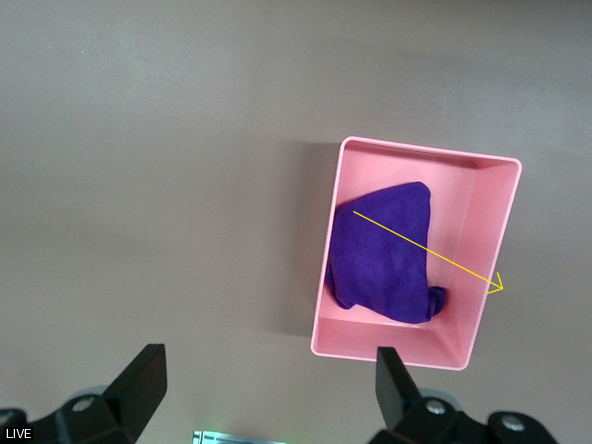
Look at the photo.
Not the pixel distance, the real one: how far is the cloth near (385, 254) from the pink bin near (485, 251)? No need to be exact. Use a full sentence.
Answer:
The Euclidean distance from the cloth near (385, 254) to the pink bin near (485, 251) measures 6 inches.
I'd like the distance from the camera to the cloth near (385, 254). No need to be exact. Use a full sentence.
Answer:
The distance between the lens and the cloth near (385, 254) is 22 inches.
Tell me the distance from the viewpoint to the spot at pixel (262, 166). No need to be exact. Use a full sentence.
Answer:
The range from the camera to the spot at pixel (262, 166) is 22 inches.
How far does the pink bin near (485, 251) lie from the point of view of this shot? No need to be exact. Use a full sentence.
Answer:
Along the camera's viewing axis, the pink bin near (485, 251) is 20 inches out.
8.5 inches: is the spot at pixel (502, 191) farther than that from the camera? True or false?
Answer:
true
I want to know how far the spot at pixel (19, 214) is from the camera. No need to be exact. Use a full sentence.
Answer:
From the lens, the spot at pixel (19, 214) is about 23 inches away.
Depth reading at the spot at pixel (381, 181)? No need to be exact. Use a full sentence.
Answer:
In this image, the depth of the spot at pixel (381, 181) is roughly 22 inches.
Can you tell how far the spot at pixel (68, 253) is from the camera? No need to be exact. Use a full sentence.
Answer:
The camera's distance to the spot at pixel (68, 253) comes out to 24 inches.
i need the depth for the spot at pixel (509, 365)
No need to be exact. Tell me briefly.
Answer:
The spot at pixel (509, 365) sits 26 inches from the camera.
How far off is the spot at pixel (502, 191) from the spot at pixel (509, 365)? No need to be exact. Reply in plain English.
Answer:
Straight-line distance, the spot at pixel (509, 365) to the spot at pixel (502, 191): 14 inches.
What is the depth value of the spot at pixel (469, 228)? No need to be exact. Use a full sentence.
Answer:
Along the camera's viewing axis, the spot at pixel (469, 228) is 22 inches out.
